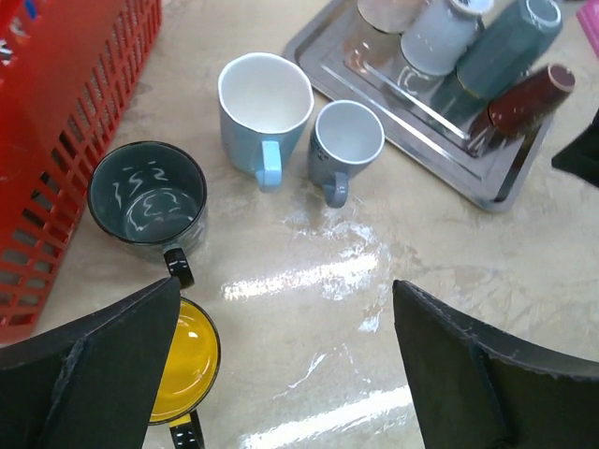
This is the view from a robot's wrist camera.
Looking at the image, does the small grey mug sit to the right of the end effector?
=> Yes
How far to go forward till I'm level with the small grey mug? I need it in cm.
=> 24.8
